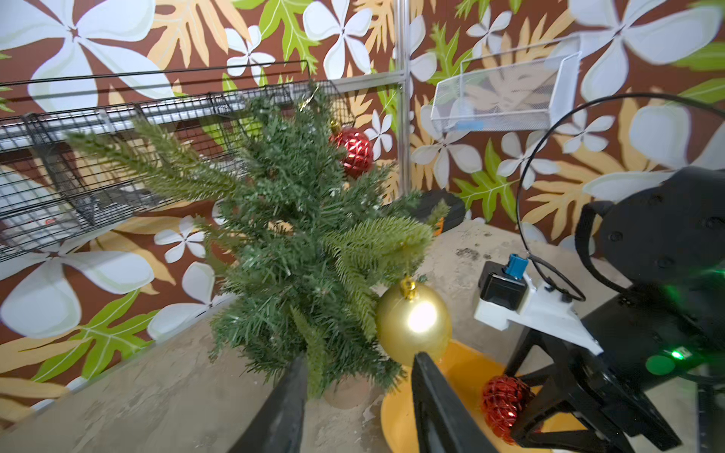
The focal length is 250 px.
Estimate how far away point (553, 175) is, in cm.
63.4
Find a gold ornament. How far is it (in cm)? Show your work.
Location: (414, 324)
Edge pixels: (377, 306), (448, 342)
Apparent size = √((448 − 377)² + (342 − 306)²) = 80 px
Physical size ≈ 5.3 cm
Depth = focal length × physical size ÷ apparent size = 250 × 5.3 ÷ 80 = 16.6 cm
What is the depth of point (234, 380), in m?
0.429
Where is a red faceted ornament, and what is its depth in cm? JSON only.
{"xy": [507, 395], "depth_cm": 24.8}
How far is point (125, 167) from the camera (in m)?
0.149
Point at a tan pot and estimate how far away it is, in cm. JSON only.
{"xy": [338, 400], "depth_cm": 36.7}
